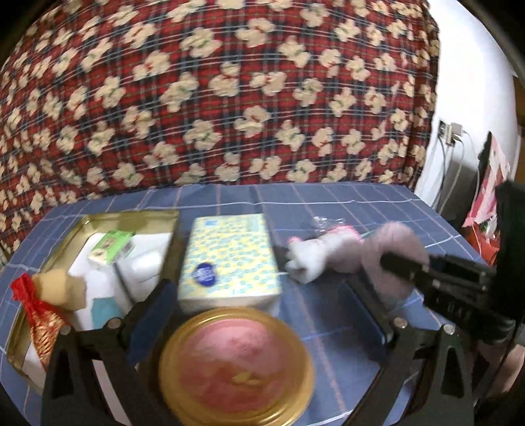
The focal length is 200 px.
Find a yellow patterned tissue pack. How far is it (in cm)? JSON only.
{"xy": [230, 266], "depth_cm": 18.5}
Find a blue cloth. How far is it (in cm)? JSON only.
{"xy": [312, 308], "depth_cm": 20.6}
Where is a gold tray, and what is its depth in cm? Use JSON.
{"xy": [146, 221], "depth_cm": 27.9}
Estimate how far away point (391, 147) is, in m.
0.486
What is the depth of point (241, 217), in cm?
25.6
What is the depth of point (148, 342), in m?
0.067
